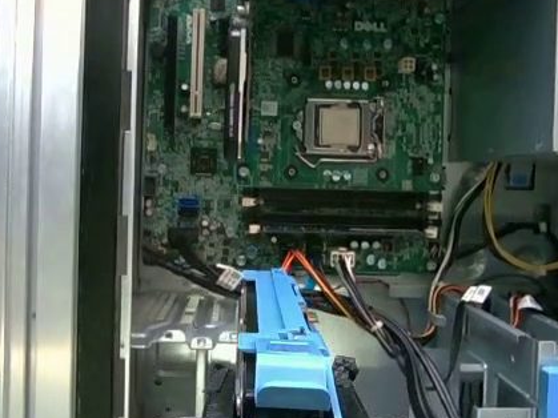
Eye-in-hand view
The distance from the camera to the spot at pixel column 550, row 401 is 295 millimeters.
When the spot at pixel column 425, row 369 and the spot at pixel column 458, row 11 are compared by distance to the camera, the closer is the spot at pixel column 425, row 369.
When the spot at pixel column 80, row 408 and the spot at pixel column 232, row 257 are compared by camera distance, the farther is the spot at pixel column 232, row 257.
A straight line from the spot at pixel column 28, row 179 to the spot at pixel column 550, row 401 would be 403 millimeters long.
